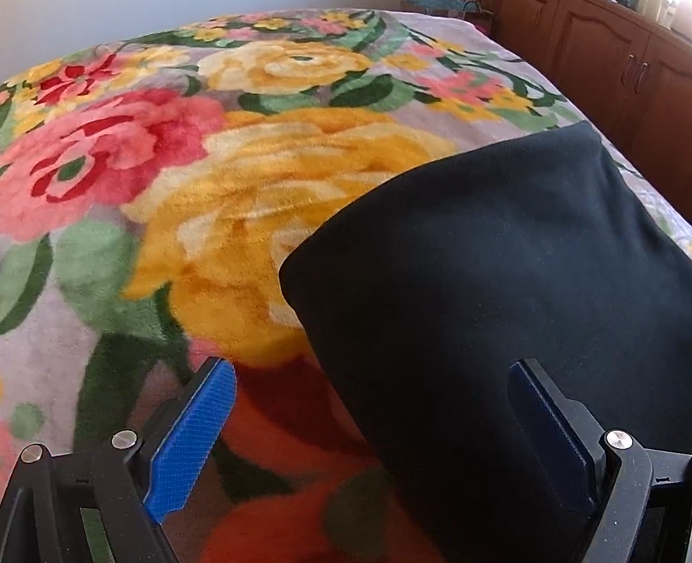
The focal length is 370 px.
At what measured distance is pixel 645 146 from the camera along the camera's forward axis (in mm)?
832

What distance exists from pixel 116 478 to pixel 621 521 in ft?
0.324

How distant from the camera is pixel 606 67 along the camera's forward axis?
87.0 cm

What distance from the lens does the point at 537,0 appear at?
1015mm

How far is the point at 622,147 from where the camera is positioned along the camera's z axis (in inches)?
36.41

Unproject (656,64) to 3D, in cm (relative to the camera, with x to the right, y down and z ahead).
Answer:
(89.8, -63.1, 68.1)

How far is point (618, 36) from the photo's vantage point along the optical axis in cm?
76.8

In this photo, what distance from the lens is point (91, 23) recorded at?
1.011 m

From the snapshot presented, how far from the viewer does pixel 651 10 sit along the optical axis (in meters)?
0.730

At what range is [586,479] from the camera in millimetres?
61

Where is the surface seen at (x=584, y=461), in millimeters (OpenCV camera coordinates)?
(51, 40, 63)

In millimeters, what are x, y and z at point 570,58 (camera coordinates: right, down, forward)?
(791, -795, 1000)

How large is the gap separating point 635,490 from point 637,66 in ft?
4.217

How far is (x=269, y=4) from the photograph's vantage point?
124.5 centimetres
